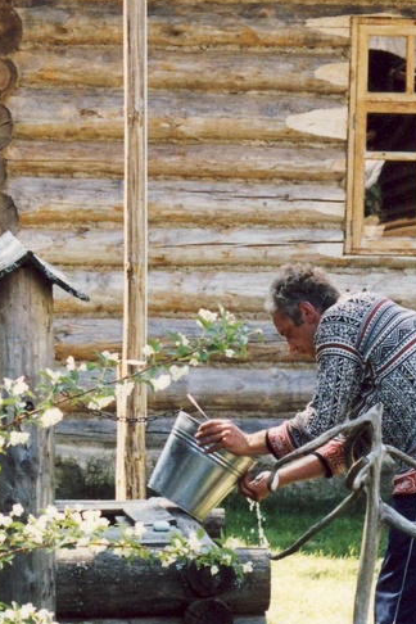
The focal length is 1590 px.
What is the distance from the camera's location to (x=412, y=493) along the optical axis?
568 centimetres

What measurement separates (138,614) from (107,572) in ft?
0.60

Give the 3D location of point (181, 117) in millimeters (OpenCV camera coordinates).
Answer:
(-167, -1221, 10118)

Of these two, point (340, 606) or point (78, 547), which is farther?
point (340, 606)

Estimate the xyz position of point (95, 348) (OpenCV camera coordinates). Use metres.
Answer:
(-0.71, 0.23, 9.96)

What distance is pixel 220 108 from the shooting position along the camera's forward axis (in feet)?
33.4

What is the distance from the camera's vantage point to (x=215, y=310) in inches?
399

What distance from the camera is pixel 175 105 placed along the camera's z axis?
10107 mm

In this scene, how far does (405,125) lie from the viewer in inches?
419

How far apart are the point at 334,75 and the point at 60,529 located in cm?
649

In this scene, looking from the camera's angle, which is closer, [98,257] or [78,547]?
[78,547]

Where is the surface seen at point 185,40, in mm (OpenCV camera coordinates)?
(-142, -1695, 10100)

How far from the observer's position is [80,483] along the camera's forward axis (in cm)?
995

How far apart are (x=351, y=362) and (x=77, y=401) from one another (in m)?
1.31

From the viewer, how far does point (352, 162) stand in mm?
10358

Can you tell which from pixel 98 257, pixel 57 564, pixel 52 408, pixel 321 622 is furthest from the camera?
pixel 98 257

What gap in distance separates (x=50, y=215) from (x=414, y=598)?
489 centimetres

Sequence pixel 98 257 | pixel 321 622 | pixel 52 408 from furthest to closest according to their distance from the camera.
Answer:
pixel 98 257 > pixel 321 622 > pixel 52 408

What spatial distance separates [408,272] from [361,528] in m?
1.70

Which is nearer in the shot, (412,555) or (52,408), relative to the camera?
(52,408)

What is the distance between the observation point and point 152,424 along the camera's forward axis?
33.0 ft

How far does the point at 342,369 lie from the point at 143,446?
2.44 m

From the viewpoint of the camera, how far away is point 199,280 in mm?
10180
